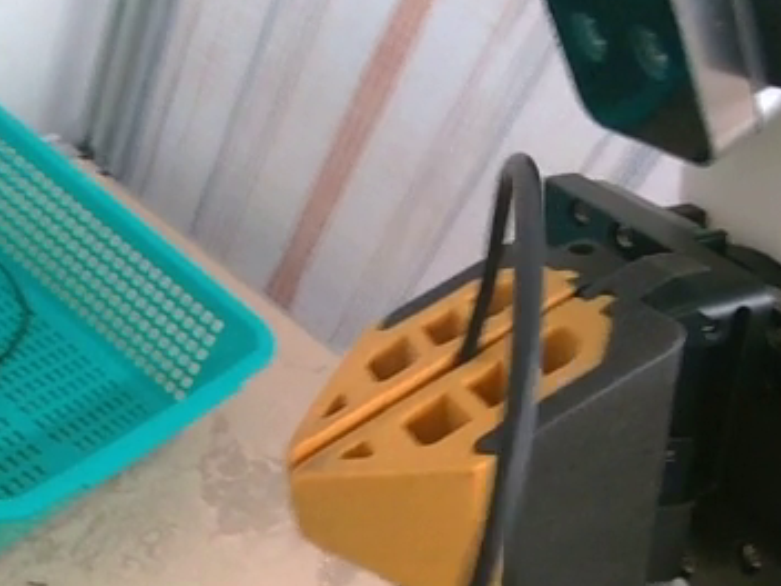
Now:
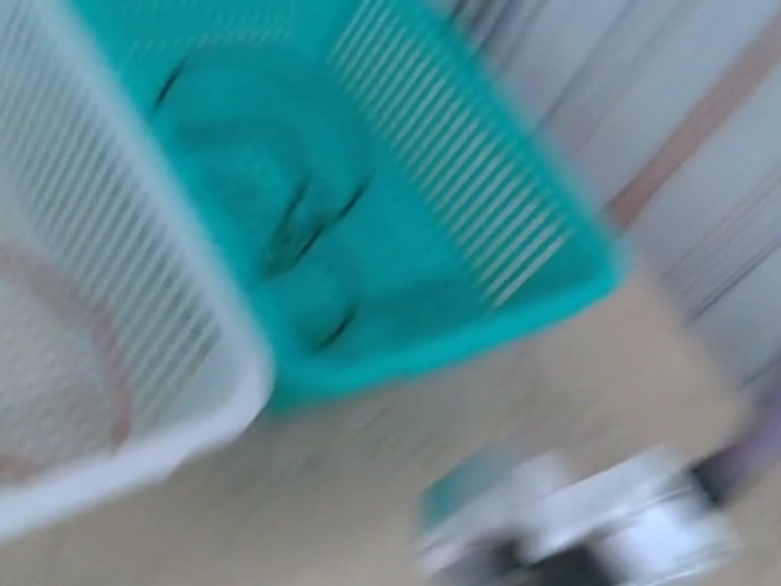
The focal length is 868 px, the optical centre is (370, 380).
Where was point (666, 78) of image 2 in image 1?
[285, 168]
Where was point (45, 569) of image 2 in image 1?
out of view
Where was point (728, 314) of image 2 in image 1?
hidden
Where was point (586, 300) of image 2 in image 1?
[249, 377]
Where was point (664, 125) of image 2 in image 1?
[295, 207]
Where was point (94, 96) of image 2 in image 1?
out of view
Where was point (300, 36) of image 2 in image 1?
out of view
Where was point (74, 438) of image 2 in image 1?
out of view
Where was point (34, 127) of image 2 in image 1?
out of view
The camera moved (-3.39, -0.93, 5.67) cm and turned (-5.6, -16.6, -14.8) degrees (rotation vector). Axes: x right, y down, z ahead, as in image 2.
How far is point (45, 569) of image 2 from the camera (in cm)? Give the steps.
Match in image 1: out of view, so can't triangulate
Estimated depth: about 42.7 cm
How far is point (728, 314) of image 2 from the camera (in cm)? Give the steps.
Match in image 1: hidden, so can't triangulate
Estimated depth: about 76.0 cm
